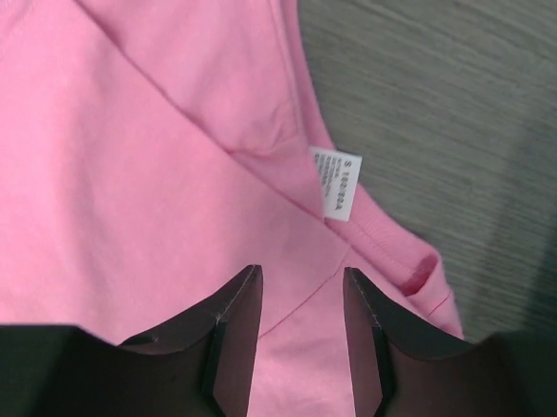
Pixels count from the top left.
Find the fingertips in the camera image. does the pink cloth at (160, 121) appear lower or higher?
higher
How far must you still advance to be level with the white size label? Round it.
2 inches
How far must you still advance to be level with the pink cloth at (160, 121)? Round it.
2 inches
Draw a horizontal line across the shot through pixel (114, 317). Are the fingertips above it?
yes
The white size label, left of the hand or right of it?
right
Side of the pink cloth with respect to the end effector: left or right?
left
